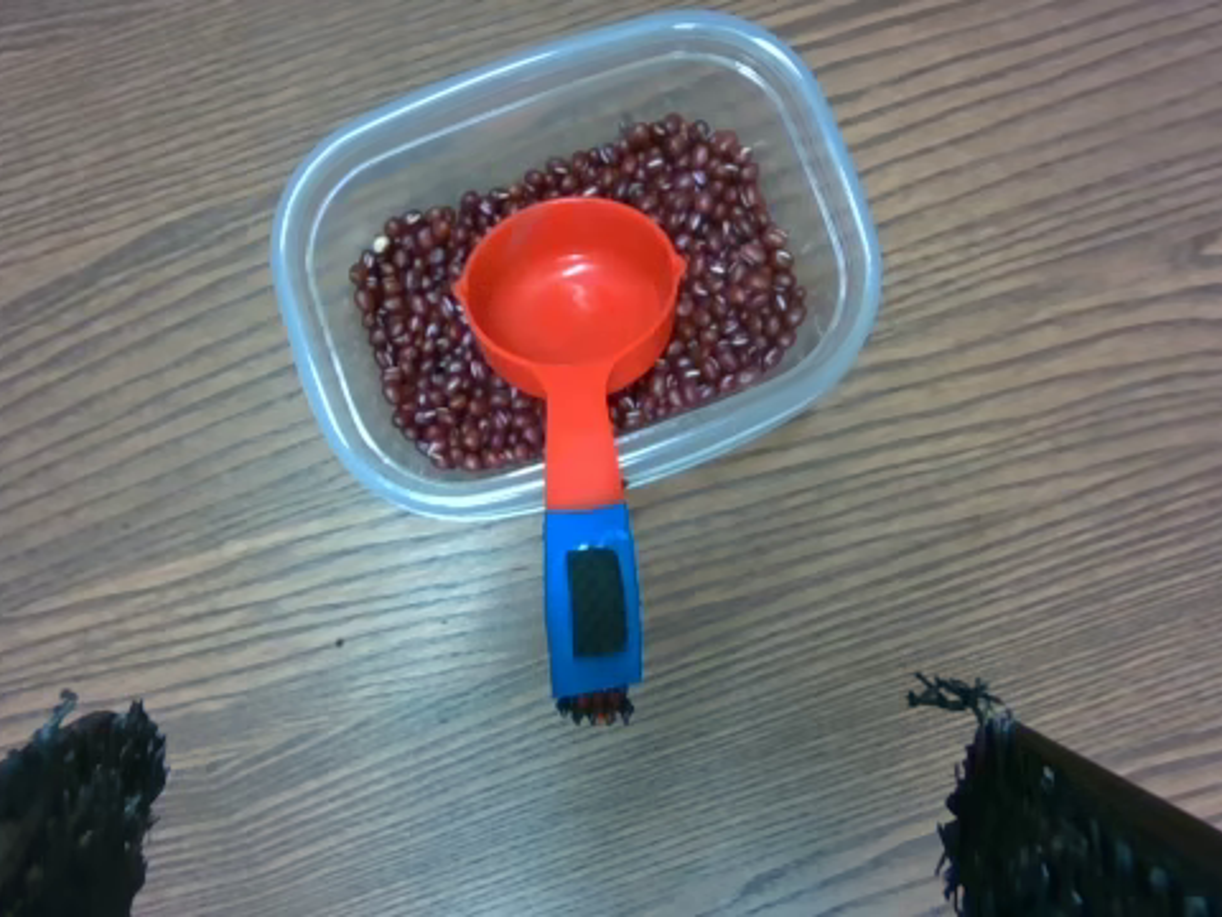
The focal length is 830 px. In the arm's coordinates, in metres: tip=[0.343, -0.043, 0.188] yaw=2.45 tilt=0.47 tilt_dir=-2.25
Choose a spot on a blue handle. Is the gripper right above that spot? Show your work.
Blue handle: pixel (591, 582)
Going straight down, the gripper lands at: (568, 618)
Offset right in the picture ≈ 0.006 m
Offset up in the picture ≈ 0.009 m
Picture right, in the arm's axes = (cos(yaw), sin(yaw)) = (cos(2.45), sin(2.45)) = (-0.770, 0.638)
Picture up, in the arm's axes = (-sin(yaw), cos(yaw)) = (-0.638, -0.770)
Move = offset right · picture right + offset up · picture up = 0.006 · (-0.770, 0.638) + 0.009 · (-0.638, -0.770) = (-0.010, -0.003) m
Goal = tip + move = (0.343, -0.043) + (-0.010, -0.003) = (0.333, -0.046) m
Length of the move = √((-0.010)² + (-0.003)²) = 0.010 m
Lined up (within 0.02 m)? 0.010 < 0.02, so yes
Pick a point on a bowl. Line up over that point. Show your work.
Bowl: pixel (701, 64)
Going straight down, the gripper lands at: (568, 618)
Offset right in the picture ≈ 0.036 m
Offset up in the picture ≈ 0.152 m
Picture right, in the arm's axes = (cos(yaw), sin(yaw)) = (cos(2.45), sin(2.45)) = (-0.770, 0.638)
Picture up, in the arm's axes = (-sin(yaw), cos(yaw)) = (-0.638, -0.770)
Move = offset right · picture right + offset up · picture up = 0.036 · (-0.770, 0.638) + 0.152 · (-0.638, -0.770) = (-0.125, -0.094) m
Goal = tip + move = (0.343, -0.043) + (-0.125, -0.094) = (0.218, -0.137) m
Length of the move = √((-0.125)² + (-0.094)²) = 0.156 m
Lined up already (within 0.02 m)? 0.156 ≥ 0.02, so no
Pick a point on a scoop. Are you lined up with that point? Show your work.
Scoop: pixel (568, 278)
Going straight down, the gripper lands at: (568, 618)
Offset right in the picture ≈ -0.001 m
Offset up in the picture ≈ 0.099 m
Picture right, in the arm's axes = (cos(yaw), sin(yaw)) = (cos(2.45), sin(2.45)) = (-0.770, 0.638)
Picture up, in the arm's axes = (-sin(yaw), cos(yaw)) = (-0.638, -0.770)
Move = offset right · picture right + offset up · picture up = -0.001 · (-0.770, 0.638) + 0.099 · (-0.638, -0.770) = (-0.062, -0.077) m
Goal = tip + move = (0.343, -0.043) + (-0.062, -0.077) = (0.281, -0.120) m
Length of the move = √((-0.062)² + (-0.077)²) = 0.099 m
Lined up (within 0.02 m)? 0.099 ≥ 0.02, so no
